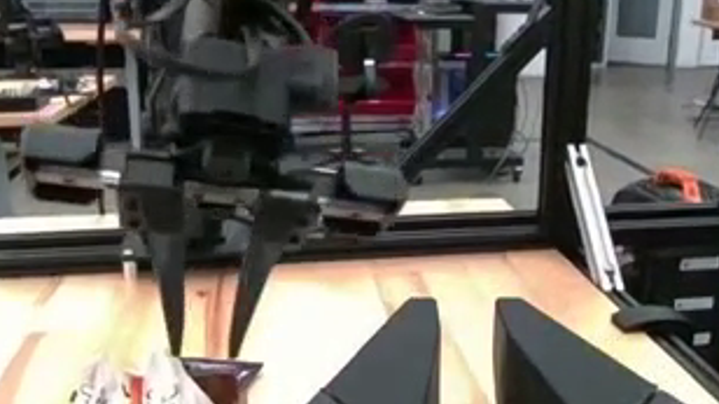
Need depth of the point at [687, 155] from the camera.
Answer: That's 380.8 cm.
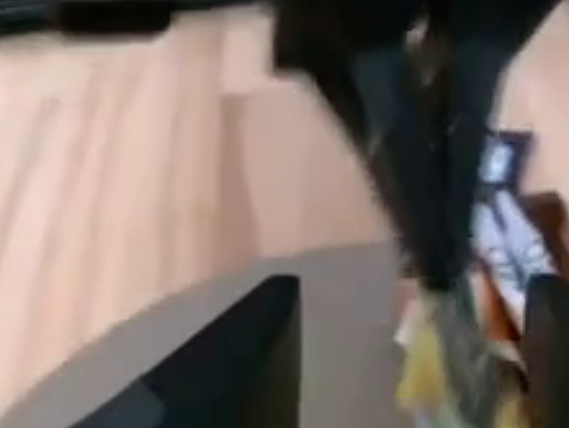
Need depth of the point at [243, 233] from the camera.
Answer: That's 43.6 cm.
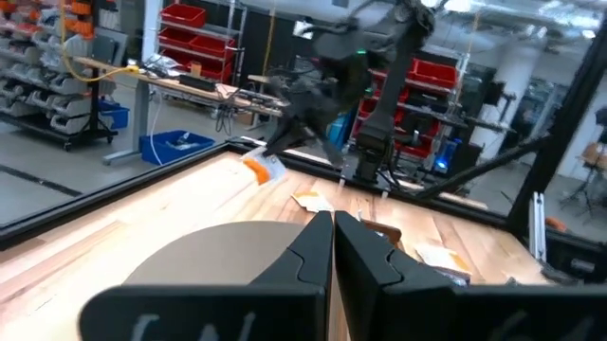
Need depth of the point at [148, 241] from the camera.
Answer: That's 37.9 cm.
